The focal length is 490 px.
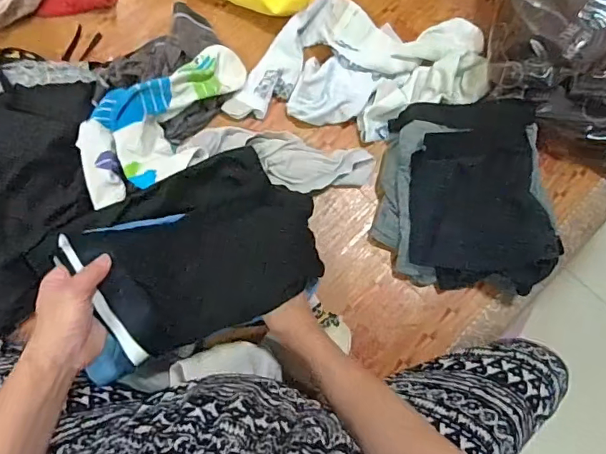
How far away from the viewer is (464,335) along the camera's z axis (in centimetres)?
67.6

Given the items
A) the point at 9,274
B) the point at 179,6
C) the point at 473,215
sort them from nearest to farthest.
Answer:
the point at 9,274 → the point at 473,215 → the point at 179,6

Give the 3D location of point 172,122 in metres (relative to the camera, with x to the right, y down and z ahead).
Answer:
(-0.188, -0.151, 0.696)

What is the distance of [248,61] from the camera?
75.2 cm

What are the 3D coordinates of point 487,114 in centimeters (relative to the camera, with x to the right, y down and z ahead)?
(25.1, -15.4, 66.4)

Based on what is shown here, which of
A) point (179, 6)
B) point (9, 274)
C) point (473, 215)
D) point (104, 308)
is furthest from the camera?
point (179, 6)

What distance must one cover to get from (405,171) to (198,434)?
44.7cm

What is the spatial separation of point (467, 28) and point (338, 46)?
208mm

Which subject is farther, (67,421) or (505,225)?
(505,225)

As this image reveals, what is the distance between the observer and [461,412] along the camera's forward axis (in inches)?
22.26

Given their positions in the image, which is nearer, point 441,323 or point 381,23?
point 441,323

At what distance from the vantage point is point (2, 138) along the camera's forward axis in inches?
24.09

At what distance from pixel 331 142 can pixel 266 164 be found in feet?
0.381

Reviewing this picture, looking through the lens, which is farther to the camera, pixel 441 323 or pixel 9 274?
pixel 441 323

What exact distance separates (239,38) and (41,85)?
298 millimetres

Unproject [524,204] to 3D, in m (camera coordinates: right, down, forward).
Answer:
(0.292, -0.030, 0.646)

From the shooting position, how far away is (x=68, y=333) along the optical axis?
1.491ft

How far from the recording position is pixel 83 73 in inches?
26.56

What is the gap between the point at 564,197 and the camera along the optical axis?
2.393ft

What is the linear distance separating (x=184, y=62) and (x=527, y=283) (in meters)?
0.564

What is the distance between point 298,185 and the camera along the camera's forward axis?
692 mm

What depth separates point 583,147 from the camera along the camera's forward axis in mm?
704

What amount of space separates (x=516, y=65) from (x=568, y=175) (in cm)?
19.7
